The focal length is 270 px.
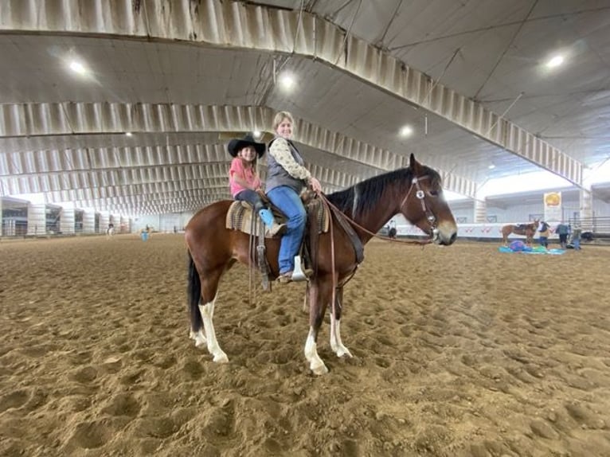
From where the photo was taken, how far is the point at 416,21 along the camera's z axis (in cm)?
671

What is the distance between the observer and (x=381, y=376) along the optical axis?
229 centimetres

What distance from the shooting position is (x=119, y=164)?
16.7 m

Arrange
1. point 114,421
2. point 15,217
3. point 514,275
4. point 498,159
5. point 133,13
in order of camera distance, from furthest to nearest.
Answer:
1. point 15,217
2. point 498,159
3. point 514,275
4. point 133,13
5. point 114,421

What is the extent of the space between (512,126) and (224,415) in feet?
52.5

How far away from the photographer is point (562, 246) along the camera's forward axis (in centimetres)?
1510

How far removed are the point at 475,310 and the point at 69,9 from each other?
901cm

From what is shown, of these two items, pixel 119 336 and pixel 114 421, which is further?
pixel 119 336

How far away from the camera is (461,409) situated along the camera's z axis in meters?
1.86

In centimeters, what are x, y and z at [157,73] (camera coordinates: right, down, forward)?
(-456, -478, 839)

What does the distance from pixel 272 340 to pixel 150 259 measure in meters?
9.23

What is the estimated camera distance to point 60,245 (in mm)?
18000

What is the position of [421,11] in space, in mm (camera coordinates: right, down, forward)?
(2724, -5066, 6348)

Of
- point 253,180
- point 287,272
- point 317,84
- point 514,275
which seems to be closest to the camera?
point 287,272

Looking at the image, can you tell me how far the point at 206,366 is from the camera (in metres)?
2.47

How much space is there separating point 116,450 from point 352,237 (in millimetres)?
2155

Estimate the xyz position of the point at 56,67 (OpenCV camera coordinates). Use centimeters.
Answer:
(-722, -468, 789)

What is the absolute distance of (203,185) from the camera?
101 ft

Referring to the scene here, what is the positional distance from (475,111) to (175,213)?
64.0 meters

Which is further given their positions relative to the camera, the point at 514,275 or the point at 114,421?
the point at 514,275

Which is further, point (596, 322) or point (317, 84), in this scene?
point (317, 84)

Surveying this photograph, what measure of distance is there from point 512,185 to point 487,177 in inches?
168

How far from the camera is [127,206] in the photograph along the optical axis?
155ft
